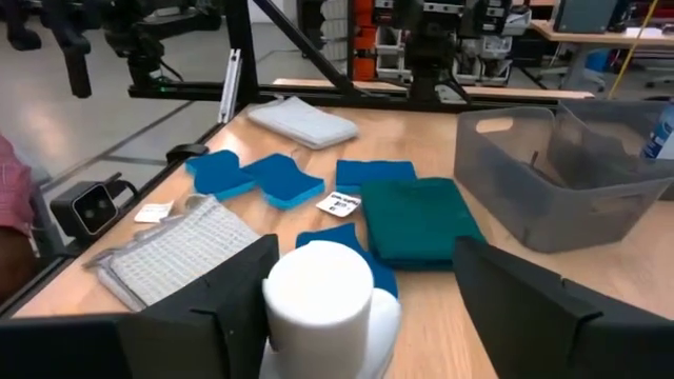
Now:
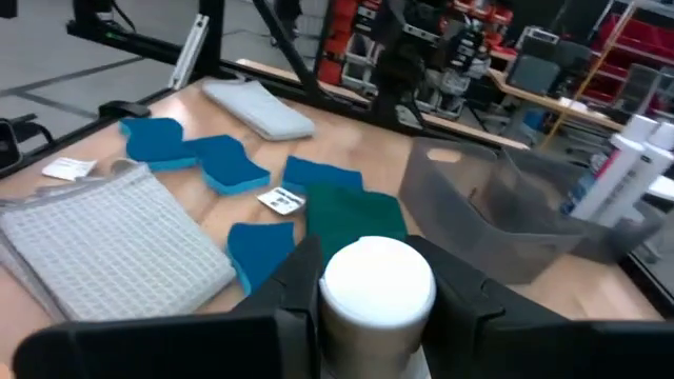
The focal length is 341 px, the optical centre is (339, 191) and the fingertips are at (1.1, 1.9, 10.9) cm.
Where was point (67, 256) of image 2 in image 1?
[167, 287]
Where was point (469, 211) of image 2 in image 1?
[530, 176]
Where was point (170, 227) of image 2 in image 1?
[243, 248]
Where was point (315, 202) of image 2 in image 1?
[370, 200]
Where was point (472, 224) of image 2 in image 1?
[537, 190]
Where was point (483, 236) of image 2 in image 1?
[553, 199]
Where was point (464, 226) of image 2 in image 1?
[529, 193]
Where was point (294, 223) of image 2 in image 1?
[354, 223]
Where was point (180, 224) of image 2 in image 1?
[252, 243]
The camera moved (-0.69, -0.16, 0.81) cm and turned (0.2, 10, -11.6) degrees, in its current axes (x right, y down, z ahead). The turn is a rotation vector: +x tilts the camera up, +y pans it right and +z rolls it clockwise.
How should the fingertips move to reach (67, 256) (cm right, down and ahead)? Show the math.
Match in image 1: (167, 287)
Lens distortion: small
Corrected for the turn = (167, 287) rotated by (-0.2, -10, 11.6) degrees = (65, 252)
Parallax in y = 252 − 256 = -4 px, too small to triangulate
Depth by eye ≈ 24.2 cm
Right of the camera ≈ -19.5 cm
Down from the camera ≈ 4.7 cm
From the fingertips = (right, down, depth) − fingertips = (-19.5, 4.7, 24.2) − (1.1, 1.9, 10.9) = (-20.6, 2.8, 13.3) cm
Between the fingers? no
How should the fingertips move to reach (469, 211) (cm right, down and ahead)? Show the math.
Match in image 1: (530, 176)
Lens distortion: small, but there's too little parallax to triangulate reliably
Depth by eye ≈ 33.7 cm
Right of the camera = (x − centre x) × depth / focal length = (469 − 339) × 33.7 / 341 = 12.8 cm
Down from the camera = (y − centre y) × depth / focal length = (211 − 191) × 33.7 / 341 = 2.0 cm
From the fingertips = (right, down, depth) − fingertips = (12.8, 2.0, 33.7) − (1.1, 1.9, 10.9) = (11.7, 0.1, 22.8) cm
Between the fingers? no
